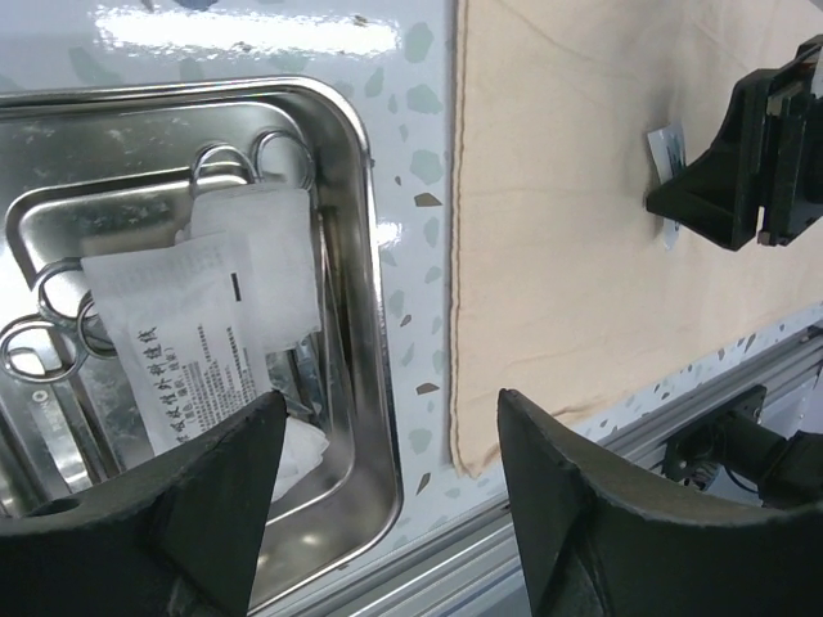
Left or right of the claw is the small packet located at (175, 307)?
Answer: Going by the photo, left.
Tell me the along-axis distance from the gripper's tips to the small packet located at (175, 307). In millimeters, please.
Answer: Around 52 mm forward.
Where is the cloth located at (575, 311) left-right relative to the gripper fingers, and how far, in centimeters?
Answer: 12.4 cm right, more or less.
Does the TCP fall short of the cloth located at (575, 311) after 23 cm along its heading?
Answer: No
